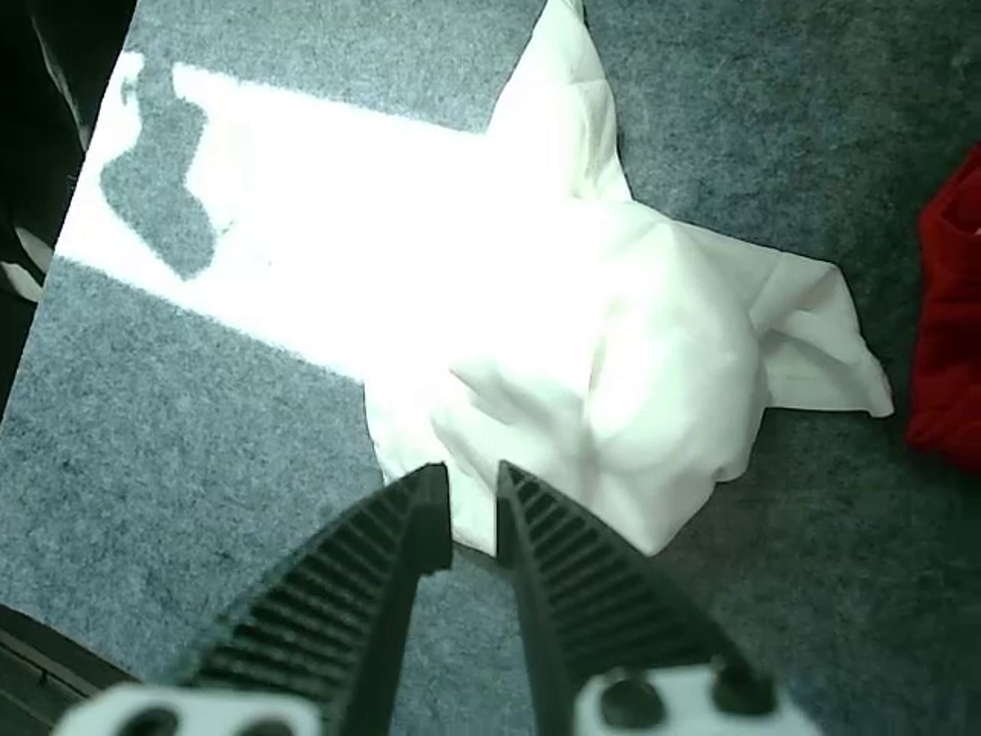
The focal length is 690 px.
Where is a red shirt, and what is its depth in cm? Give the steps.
Position in the image: (949, 336)
Edges: (943, 184), (943, 456)
Span in the image = 456 − 184 = 272 px
True span ≈ 10.0 cm
Depth = focal length × true span / span in the image = 690 × 10.0 / 272 = 25.4 cm
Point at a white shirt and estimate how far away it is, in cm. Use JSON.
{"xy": [613, 336], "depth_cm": 24.7}
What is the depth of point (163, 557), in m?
0.351
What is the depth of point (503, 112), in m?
0.282
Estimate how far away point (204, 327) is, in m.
0.352
